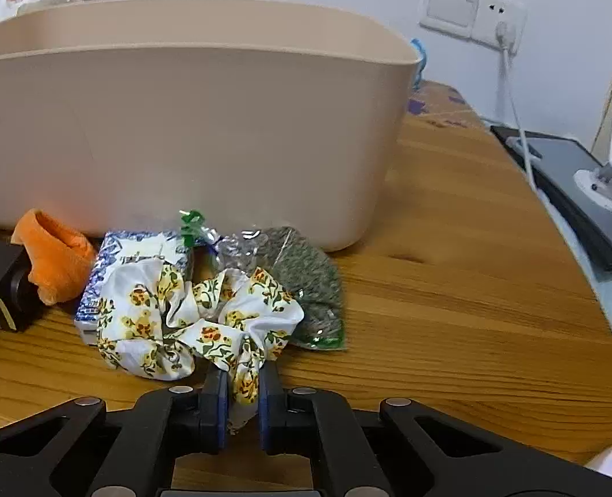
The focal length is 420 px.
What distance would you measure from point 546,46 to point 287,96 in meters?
0.658

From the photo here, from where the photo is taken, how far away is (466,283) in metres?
0.259

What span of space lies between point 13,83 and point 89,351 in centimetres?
13.4

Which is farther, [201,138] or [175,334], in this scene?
[201,138]

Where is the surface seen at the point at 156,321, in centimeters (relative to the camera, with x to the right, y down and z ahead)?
(-5.0, 2.5, 13.8)

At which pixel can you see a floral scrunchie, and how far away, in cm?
(188, 318), 14.2 cm

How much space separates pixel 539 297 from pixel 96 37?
412 mm

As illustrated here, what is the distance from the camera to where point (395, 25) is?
60.2 cm

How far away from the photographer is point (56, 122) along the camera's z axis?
172 mm

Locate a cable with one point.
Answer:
(507, 67)

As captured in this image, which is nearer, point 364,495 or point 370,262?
point 364,495

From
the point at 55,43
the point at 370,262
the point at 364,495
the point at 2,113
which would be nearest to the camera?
the point at 364,495

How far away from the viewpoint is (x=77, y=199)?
0.204 metres

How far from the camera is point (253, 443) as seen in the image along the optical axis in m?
0.158

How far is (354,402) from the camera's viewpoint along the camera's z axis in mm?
181

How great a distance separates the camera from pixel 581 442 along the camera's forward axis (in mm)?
175

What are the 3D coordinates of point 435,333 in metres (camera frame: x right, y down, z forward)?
(0.071, 0.044, 0.221)

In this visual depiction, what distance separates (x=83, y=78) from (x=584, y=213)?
55.8 centimetres

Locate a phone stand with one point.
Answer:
(603,197)

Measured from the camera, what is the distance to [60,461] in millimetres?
57
